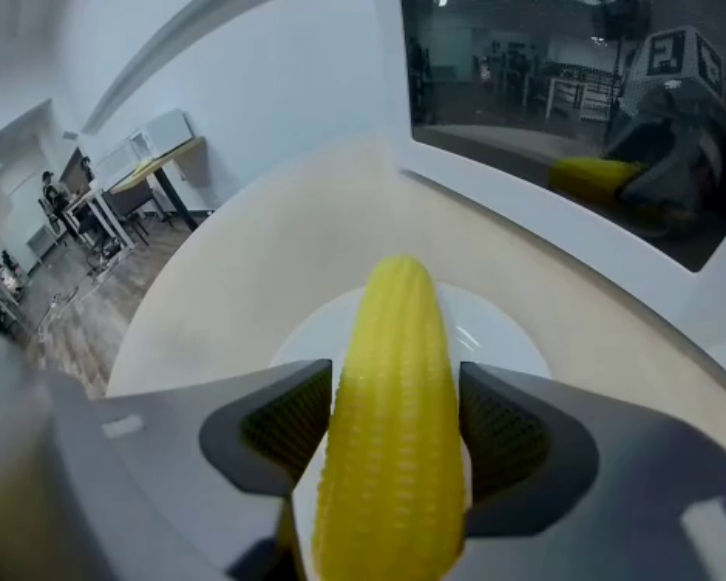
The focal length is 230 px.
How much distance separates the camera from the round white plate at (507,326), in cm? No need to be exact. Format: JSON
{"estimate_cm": 12}
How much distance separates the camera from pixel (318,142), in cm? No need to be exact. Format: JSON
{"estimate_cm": 113}
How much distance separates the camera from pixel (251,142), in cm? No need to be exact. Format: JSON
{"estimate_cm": 126}
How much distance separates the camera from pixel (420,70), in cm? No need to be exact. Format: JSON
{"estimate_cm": 15}
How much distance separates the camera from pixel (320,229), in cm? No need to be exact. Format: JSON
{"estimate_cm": 24}
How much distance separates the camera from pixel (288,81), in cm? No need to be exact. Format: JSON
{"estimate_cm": 89}
